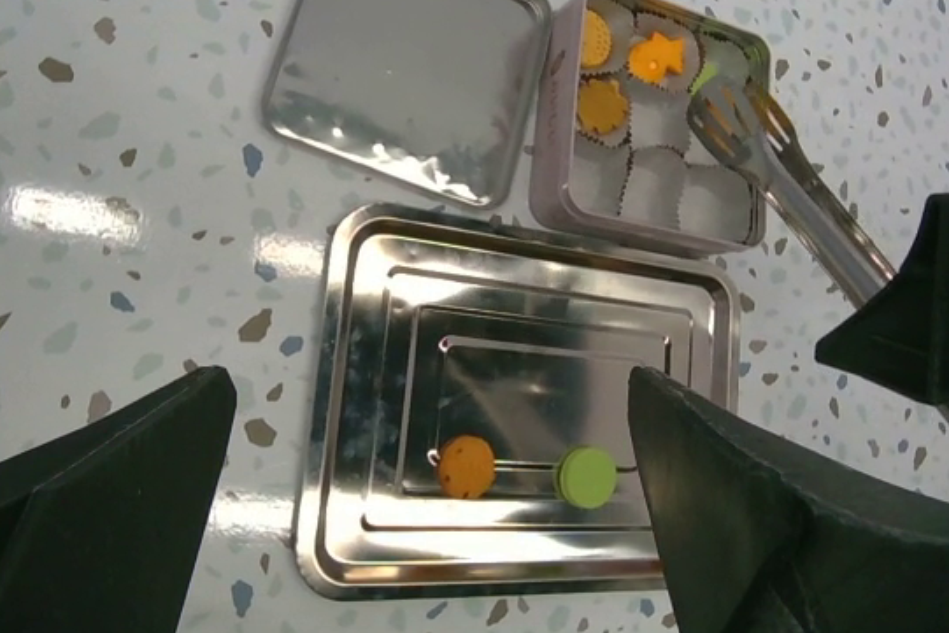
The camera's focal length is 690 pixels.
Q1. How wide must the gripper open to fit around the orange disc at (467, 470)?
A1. I'd put it at 40 millimeters.

